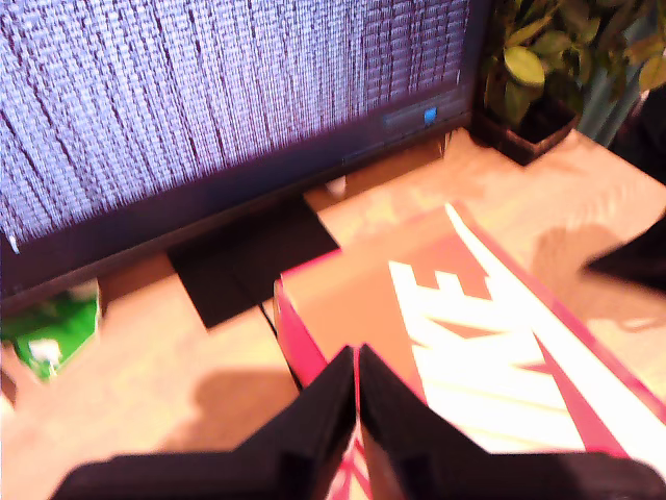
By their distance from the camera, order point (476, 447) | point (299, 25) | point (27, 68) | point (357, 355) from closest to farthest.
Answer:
point (476, 447) < point (357, 355) < point (27, 68) < point (299, 25)

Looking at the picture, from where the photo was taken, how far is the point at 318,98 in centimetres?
41.7

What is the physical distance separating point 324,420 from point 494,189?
0.627 metres

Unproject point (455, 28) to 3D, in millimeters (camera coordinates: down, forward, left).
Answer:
(-222, 454, -106)

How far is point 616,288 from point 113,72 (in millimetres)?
567

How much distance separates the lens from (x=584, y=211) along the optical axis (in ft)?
2.116

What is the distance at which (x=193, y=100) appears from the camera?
0.355 m

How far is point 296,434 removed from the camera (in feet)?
0.278

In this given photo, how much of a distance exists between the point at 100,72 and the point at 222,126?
97mm

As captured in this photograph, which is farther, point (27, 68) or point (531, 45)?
point (531, 45)

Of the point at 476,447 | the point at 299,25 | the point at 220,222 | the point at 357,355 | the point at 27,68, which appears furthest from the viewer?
the point at 220,222

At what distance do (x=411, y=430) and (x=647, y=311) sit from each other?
1.903ft

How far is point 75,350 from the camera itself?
480 mm

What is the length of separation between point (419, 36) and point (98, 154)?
294 mm

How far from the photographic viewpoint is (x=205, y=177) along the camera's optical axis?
407 mm

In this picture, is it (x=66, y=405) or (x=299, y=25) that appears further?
(x=66, y=405)

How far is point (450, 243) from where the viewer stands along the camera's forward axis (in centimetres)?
45.8

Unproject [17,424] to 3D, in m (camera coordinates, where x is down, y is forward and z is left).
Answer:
(0.154, 0.439, 0.305)

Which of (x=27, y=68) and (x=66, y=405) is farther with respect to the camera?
(x=66, y=405)

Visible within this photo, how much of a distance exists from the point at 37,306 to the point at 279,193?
276mm

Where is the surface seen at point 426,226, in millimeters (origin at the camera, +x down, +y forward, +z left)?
(-33, 465, -80)

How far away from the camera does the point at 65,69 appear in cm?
29.5

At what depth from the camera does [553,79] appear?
0.635m
